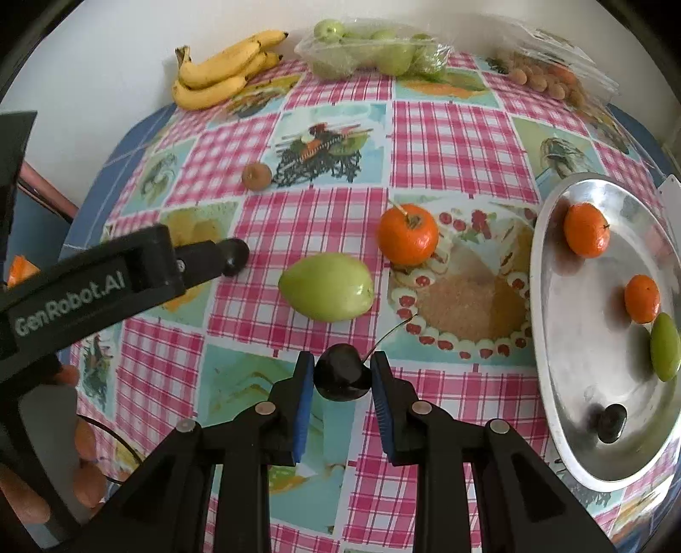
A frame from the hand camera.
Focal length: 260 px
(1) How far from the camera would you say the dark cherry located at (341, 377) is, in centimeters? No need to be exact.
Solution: 11 cm
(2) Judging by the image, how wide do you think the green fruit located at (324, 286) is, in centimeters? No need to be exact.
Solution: 5 cm
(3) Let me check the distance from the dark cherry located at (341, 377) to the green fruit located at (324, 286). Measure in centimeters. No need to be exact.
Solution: 5 cm
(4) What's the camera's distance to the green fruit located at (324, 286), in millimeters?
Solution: 131 mm
